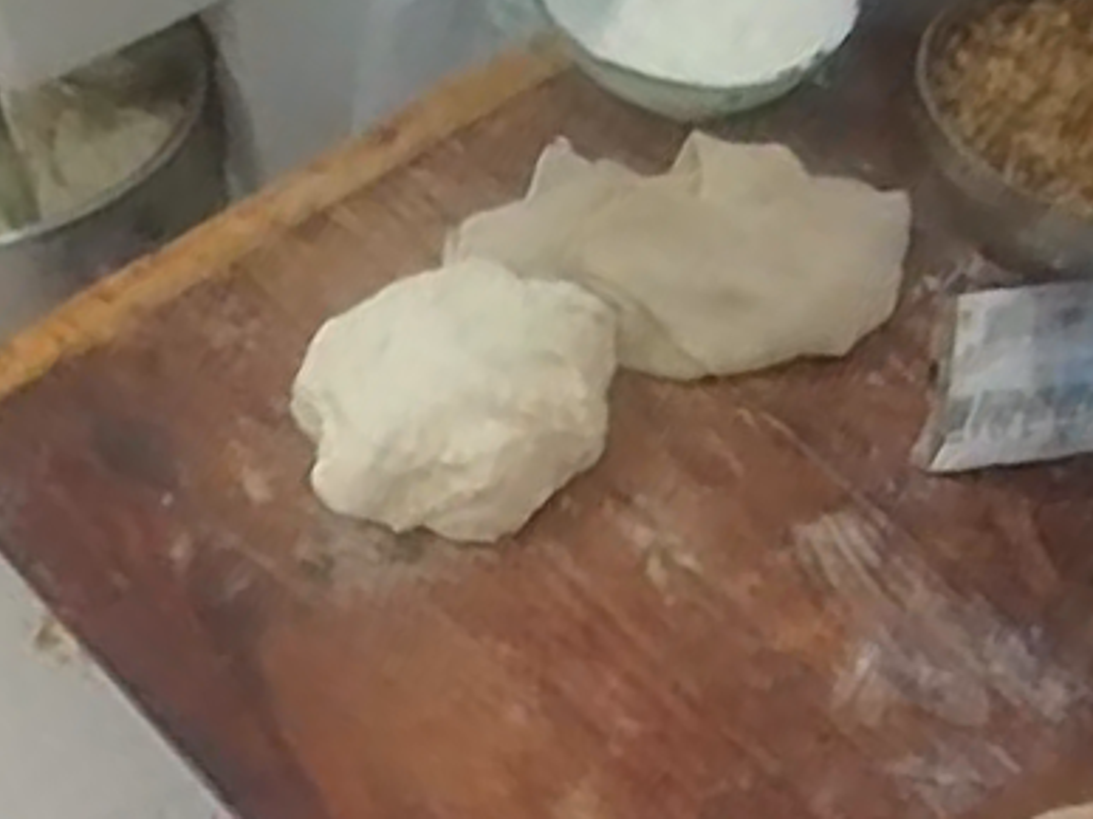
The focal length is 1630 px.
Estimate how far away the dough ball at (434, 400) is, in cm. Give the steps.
Endpoints: (290, 400), (608, 400)
Actual span ~ 14.8 cm
Apparent span = 608 - 290 = 318 px
Depth = focal length * actual span / apparent span = 1630 * 14.8 / 318 = 75.9 cm
